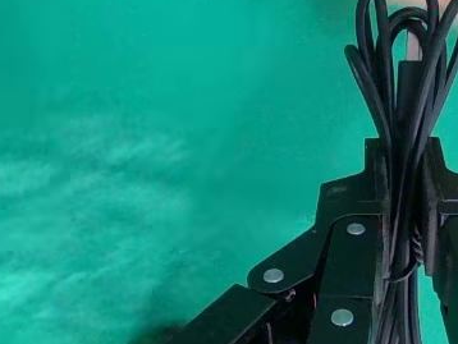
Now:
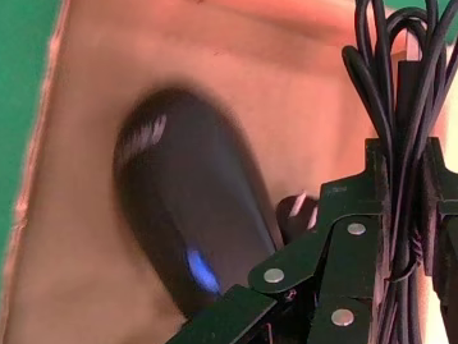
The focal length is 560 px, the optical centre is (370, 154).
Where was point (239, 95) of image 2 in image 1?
out of view
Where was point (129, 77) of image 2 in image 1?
out of view
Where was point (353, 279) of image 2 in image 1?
on the gripper
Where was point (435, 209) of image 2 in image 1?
on the gripper
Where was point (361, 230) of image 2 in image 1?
on the gripper
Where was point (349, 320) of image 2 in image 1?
on the gripper
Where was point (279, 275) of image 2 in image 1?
on the gripper
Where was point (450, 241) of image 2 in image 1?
on the gripper
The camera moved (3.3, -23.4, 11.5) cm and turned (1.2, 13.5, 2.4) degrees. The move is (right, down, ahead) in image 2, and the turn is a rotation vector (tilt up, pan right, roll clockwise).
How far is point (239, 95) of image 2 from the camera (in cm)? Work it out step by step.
Match in image 1: out of view, so can't triangulate
Estimated depth ≈ 28.1 cm
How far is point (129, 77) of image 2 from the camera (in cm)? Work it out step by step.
Match in image 1: out of view, so can't triangulate
Estimated depth ≈ 25.1 cm
